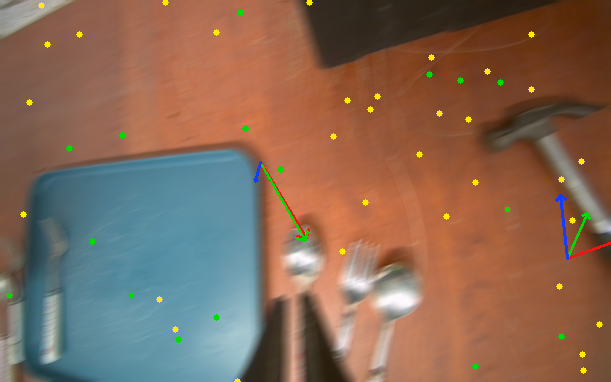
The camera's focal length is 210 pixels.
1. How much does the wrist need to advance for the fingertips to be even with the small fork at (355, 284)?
7.5 cm
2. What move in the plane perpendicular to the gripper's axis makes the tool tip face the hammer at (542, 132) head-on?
17.5 cm right, 5.3 cm up
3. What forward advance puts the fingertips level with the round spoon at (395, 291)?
5.8 cm
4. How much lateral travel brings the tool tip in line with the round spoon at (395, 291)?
7.8 cm right
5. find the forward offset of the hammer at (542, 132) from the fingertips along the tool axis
9.3 cm
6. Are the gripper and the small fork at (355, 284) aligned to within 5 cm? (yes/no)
no
